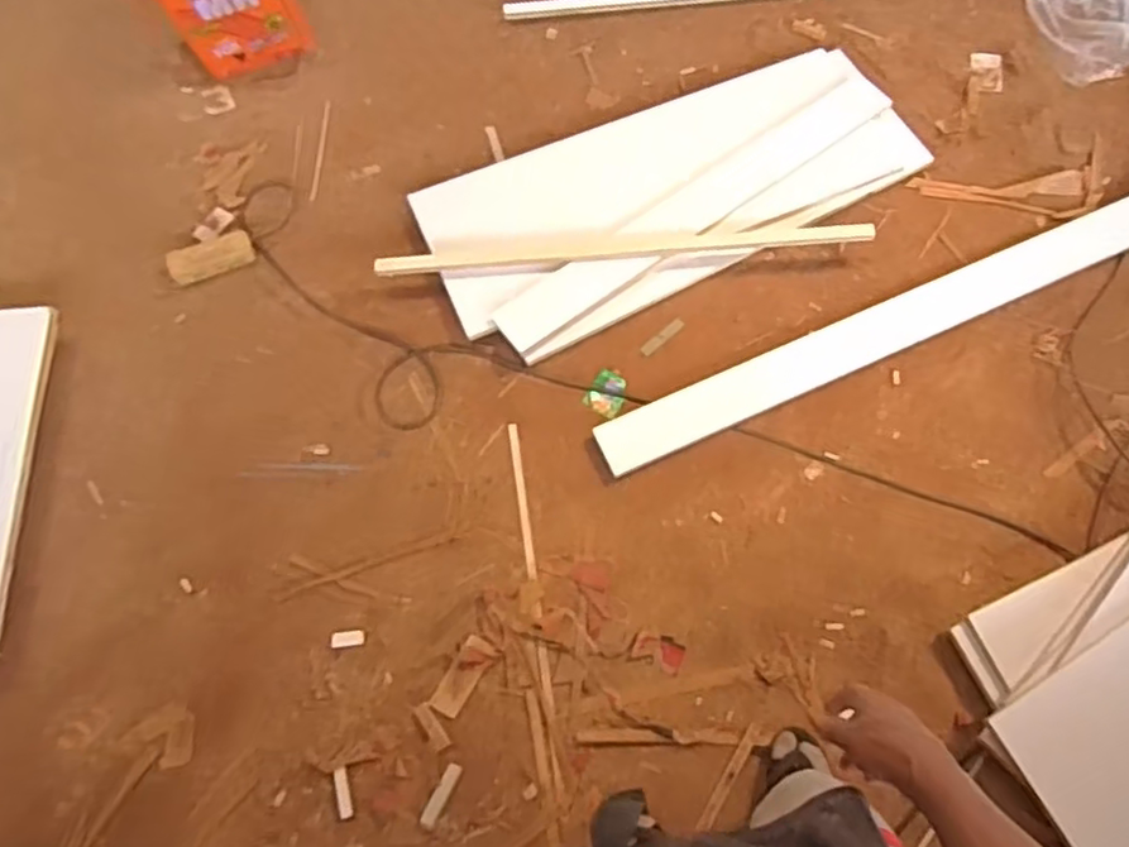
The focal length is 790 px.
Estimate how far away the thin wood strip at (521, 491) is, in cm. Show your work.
Opposite edges: (512, 423), (533, 580)
Physical size ~ 28.8 cm
Size in the image = sqrt((533 - 512)**2 + (580 - 423)**2) = 158 px
Depth = focal length * physical size / size in the image = 790 * 28.8 / 158 = 144.0 cm
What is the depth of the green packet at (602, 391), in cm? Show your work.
Opposite edges: (619, 373), (597, 414)
Physical size ~ 8.9 cm
Size in the image = sqrt((619 - 597)**2 + (414 - 373)**2) = 47 px
Depth = focal length * physical size / size in the image = 790 * 8.9 / 47 = 149.6 cm
